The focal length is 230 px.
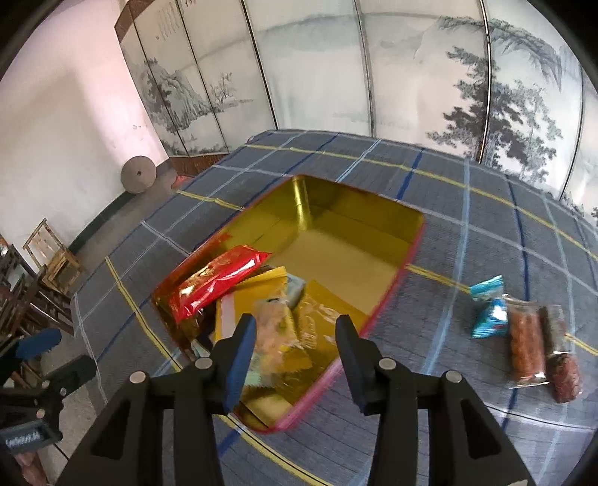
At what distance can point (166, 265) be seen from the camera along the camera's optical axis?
297 mm

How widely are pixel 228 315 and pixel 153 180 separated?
113.86 inches

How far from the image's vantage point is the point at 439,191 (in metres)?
0.30

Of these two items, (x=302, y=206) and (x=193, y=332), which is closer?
(x=193, y=332)

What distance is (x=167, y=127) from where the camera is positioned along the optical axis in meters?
1.51

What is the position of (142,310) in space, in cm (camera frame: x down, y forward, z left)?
(6.8, 24.8, 19.8)

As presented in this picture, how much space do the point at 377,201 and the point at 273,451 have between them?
0.26m

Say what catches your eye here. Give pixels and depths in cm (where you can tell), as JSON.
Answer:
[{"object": "gold-lined tin", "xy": [351, 239], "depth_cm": 26.2}, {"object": "clear-wrapped snack", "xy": [274, 318]}, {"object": "red packet", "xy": [216, 280], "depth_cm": 19.3}]

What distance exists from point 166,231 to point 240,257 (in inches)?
9.05

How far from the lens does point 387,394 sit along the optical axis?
0.199 ft

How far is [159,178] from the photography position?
2.41m

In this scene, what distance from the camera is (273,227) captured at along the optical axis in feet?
0.99

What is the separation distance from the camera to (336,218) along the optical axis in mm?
289

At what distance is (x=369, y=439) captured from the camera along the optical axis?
0.413 ft

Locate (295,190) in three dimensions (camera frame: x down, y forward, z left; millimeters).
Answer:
(-90, 297, -1)

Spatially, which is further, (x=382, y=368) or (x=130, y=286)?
(x=130, y=286)

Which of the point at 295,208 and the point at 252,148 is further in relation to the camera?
the point at 252,148

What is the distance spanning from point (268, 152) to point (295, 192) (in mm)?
254
